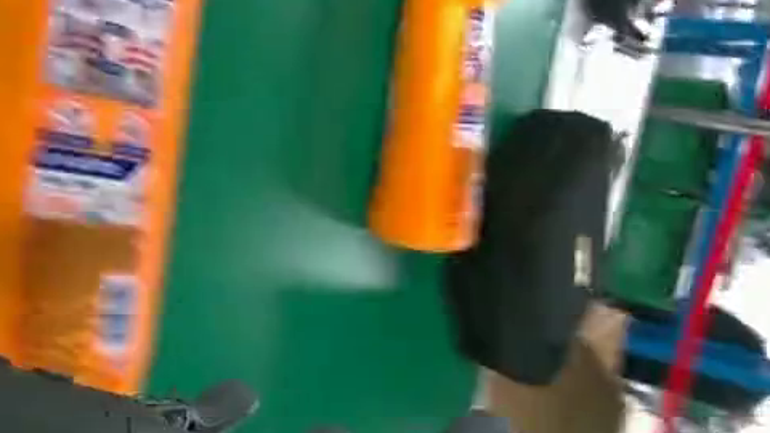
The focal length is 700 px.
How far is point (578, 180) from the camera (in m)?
0.698
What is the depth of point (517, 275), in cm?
67.5
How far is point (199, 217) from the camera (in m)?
0.417
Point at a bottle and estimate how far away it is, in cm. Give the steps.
Pixel: (430, 183)
Edge pixels: (399, 55), (491, 70)
Apparent size = √((491 - 399)² + (70 - 55)²) = 93 px
True size ≈ 7.0 cm
Depth = focal length × true size / apparent size = 700 × 7.0 / 93 = 52.7 cm
